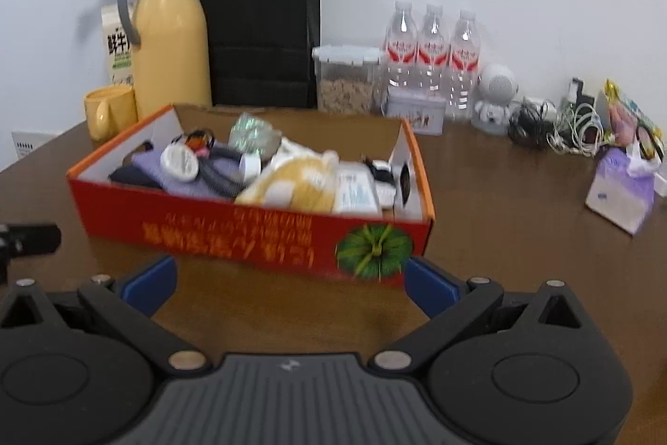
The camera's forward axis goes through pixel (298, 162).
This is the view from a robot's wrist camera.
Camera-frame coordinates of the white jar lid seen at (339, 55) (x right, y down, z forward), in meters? 0.077, -0.198, 0.553
